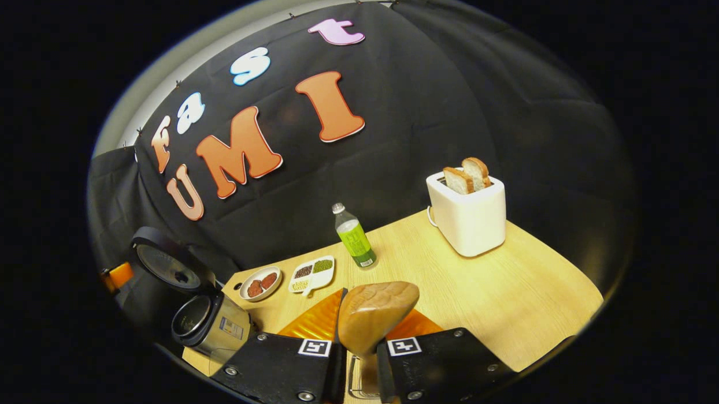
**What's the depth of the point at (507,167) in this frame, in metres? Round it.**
~0.55 metres

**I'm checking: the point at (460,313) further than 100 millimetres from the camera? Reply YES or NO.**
YES

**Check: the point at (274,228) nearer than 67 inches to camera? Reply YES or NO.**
YES

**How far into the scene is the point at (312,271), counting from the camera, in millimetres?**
~530 millimetres

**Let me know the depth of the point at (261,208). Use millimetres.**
~667 millimetres

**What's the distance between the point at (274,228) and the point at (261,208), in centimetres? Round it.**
~11 centimetres

